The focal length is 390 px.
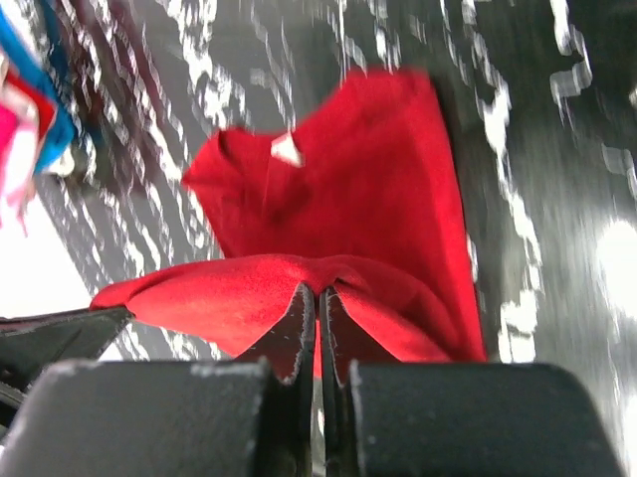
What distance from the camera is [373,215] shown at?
0.935 ft

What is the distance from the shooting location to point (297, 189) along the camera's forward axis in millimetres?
312

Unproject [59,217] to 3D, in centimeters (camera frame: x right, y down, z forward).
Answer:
(-43.0, -4.2, 63.0)

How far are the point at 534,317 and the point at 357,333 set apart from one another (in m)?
0.20

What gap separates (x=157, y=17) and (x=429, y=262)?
0.30 m

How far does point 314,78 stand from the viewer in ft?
0.89

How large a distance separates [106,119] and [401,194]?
1.177 ft

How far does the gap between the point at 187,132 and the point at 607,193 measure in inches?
13.11

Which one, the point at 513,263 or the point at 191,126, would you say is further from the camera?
the point at 191,126

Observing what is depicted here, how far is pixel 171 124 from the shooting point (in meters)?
0.38

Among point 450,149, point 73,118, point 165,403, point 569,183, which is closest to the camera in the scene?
point 165,403

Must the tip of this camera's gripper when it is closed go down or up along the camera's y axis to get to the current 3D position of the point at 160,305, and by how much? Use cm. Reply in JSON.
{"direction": "down", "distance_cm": 2.4}

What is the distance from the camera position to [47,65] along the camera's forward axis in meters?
0.46

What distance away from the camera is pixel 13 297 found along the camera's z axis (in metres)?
0.65

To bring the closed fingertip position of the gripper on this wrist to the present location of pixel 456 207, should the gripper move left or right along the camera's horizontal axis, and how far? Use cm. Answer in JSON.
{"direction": "right", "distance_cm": 8.7}

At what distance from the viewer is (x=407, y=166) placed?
0.26m

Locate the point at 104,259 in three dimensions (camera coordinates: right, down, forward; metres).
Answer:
(-0.338, 0.026, 0.598)

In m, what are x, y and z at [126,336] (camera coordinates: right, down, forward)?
(-0.343, 0.164, 0.678)

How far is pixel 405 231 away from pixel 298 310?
177mm

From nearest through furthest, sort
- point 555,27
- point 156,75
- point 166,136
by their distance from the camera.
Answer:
point 555,27 < point 156,75 < point 166,136

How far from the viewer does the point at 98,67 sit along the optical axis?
40.7cm

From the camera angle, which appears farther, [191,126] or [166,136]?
[166,136]

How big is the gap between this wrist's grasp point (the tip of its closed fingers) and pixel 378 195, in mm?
144

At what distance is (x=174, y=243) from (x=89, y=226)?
0.21 metres

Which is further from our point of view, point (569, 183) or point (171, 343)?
point (171, 343)

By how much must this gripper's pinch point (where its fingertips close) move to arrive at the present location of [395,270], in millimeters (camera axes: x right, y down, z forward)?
(52, 0, 121)

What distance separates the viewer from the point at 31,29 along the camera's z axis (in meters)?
0.45
